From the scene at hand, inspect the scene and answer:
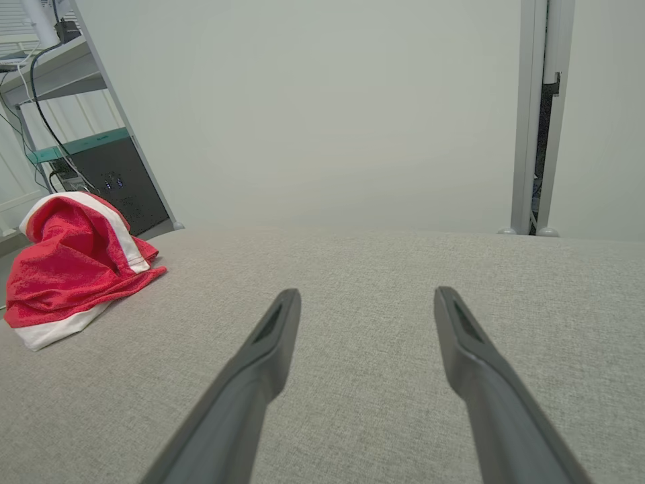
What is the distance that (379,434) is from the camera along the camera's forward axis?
0.171m

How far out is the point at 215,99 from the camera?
0.812 m

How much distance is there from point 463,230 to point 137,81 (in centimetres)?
86.6

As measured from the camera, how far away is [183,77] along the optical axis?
82.4 cm

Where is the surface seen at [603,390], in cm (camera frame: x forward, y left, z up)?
(15.8, -15.5, -8.2)

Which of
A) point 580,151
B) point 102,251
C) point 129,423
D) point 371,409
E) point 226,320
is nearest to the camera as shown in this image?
point 371,409

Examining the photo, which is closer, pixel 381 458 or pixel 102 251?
pixel 381 458

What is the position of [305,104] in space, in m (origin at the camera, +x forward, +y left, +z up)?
(0.706, 0.033, 0.278)

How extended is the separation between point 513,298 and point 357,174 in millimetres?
519

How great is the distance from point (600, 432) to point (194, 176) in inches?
39.29

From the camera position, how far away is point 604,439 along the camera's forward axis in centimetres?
13.7

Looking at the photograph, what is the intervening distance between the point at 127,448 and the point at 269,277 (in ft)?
0.617

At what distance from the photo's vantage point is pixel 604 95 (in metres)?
0.456

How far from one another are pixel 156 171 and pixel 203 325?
86.5 cm

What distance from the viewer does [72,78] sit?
115.5 centimetres

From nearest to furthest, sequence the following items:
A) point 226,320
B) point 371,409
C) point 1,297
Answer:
point 371,409
point 226,320
point 1,297

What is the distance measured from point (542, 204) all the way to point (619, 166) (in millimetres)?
126

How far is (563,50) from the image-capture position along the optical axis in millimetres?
464

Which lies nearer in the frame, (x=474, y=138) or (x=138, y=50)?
(x=474, y=138)

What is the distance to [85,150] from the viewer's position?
1653mm

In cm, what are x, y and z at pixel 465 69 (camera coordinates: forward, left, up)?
(53.6, -23.2, 28.2)

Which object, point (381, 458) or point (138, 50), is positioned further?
point (138, 50)

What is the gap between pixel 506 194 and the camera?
23.10 inches
